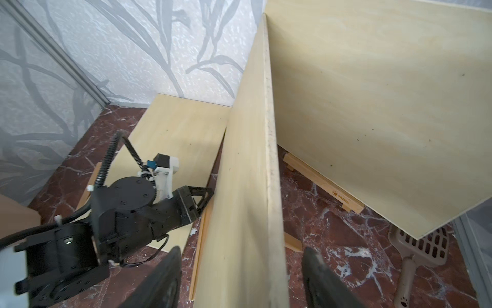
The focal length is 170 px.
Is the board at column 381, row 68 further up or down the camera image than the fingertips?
In the camera image, the board at column 381, row 68 appears further up.
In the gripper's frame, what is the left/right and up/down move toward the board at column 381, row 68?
It's 223mm right and 80mm up.
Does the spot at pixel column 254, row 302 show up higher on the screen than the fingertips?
No.
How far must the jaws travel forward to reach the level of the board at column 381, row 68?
Around 242mm to go.
